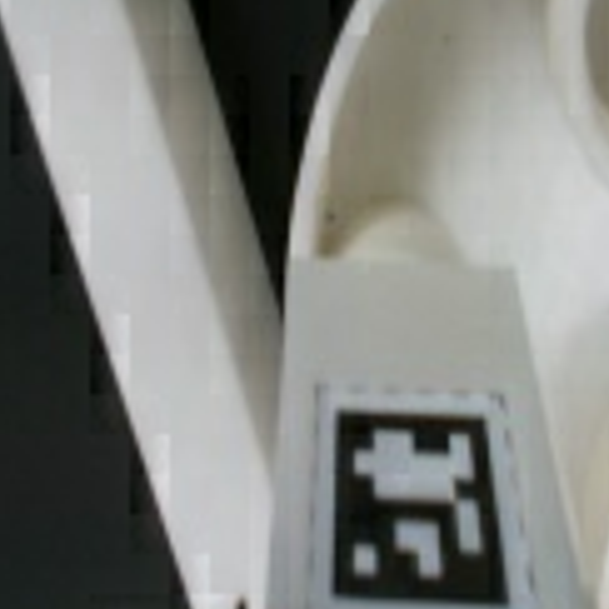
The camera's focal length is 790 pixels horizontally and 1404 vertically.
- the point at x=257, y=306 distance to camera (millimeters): 158
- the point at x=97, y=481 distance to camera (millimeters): 183
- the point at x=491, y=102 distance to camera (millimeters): 146
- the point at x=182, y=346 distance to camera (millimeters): 141
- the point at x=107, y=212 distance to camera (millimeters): 139
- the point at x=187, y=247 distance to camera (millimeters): 138
